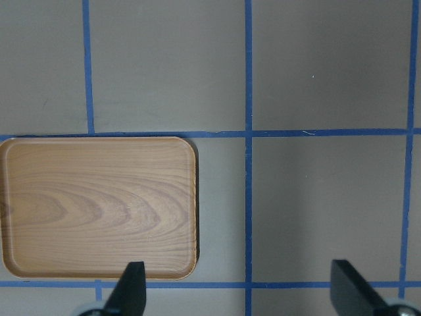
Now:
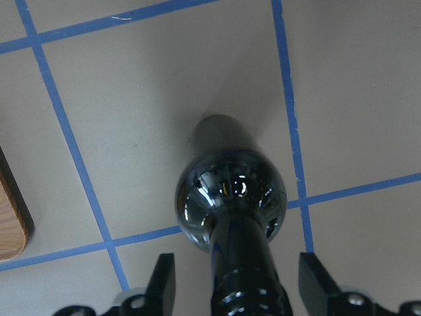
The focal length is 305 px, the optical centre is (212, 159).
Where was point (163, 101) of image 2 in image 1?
[320, 189]
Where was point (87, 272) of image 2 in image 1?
[223, 305]
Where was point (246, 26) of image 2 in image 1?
[387, 154]
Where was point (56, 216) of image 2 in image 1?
[217, 254]
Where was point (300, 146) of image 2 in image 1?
[407, 241]
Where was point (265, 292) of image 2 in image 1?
on the gripper
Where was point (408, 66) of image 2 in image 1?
out of view
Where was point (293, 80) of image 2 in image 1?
[410, 194]
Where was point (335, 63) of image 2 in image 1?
out of view
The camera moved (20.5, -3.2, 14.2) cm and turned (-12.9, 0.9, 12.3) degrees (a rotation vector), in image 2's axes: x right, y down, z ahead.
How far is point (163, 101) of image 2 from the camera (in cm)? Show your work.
Match in image 1: (320, 189)
Lens distortion: small
Corrected for the turn = (320, 189) rotated by (12.9, -0.9, -12.3) degrees = (312, 97)
Shift in x = 312 - 163 = 149 px
Pixels from centre = 312 - 212 = 100 px
Depth = (focal length × move right - pixels from centre × move ahead) / shift = (305 × 20.5 - 100 × 14.2) / 149 = (6252.5 - 1420) / 149 = 4832.5 / 149 = 32.4 cm
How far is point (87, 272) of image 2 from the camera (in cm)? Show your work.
Match in image 1: (223, 305)
Lens distortion: small
Corrected for the turn = (223, 305) rotated by (12.9, -0.9, -12.3) degrees = (239, 223)
Shift in x = 239 - 87 = 152 px
Pixels from centre = 239 - 212 = 27 px
Depth = (focal length × move right - pixels from centre × move ahead) / shift = (305 × 20.5 - 27 × 14.2) / 152 = (6252.5 - 383.4) / 152 = 5869.1 / 152 = 38.6 cm
